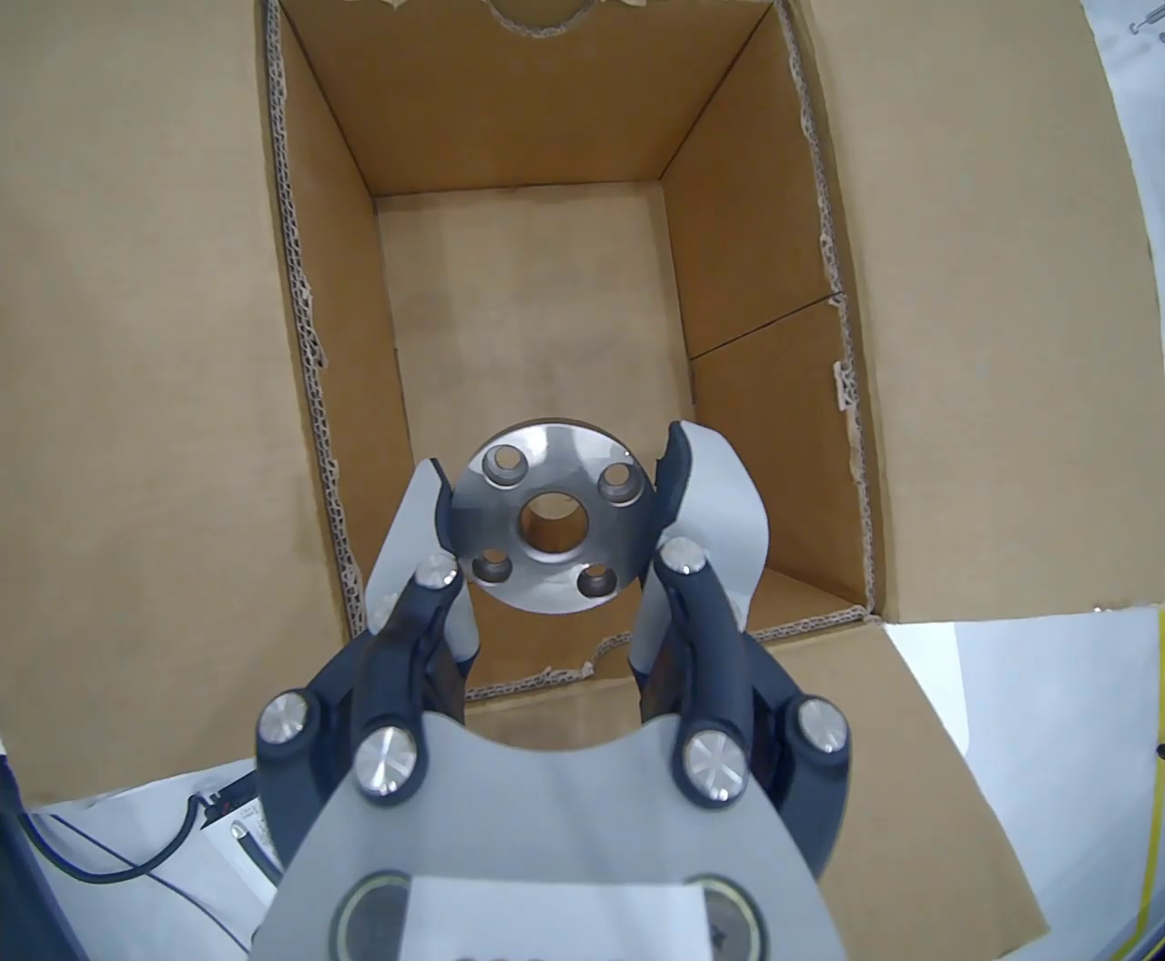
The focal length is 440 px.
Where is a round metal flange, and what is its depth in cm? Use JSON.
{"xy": [540, 561], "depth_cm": 11.0}
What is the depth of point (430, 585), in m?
0.084
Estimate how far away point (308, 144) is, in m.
0.179
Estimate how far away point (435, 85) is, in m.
0.214
